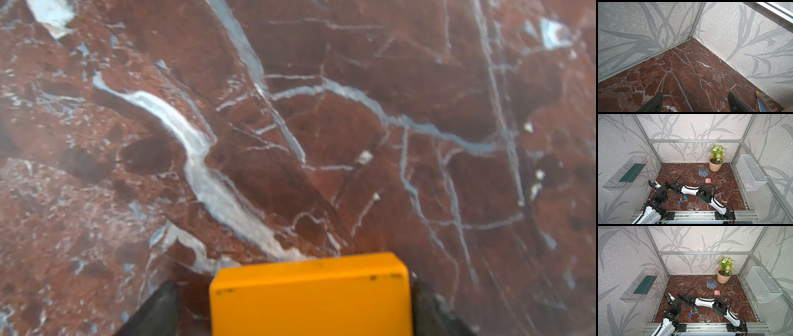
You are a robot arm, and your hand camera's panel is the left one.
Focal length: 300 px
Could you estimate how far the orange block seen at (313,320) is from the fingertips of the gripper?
about 0.6 inches
